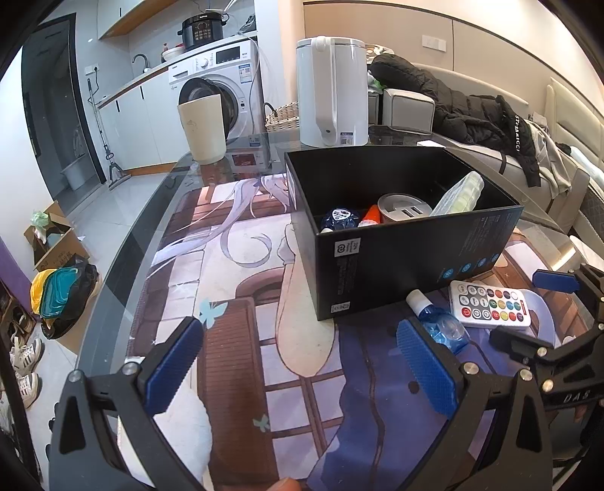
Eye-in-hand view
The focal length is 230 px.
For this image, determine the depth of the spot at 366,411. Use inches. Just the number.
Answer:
4.1
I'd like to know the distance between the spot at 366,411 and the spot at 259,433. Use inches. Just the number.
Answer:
2.4
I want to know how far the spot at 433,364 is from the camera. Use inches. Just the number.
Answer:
2.7
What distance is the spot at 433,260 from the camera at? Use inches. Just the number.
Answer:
5.1
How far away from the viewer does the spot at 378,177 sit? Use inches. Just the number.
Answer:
8.4
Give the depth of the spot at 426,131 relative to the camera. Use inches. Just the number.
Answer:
21.7
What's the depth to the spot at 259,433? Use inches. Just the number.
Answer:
3.8
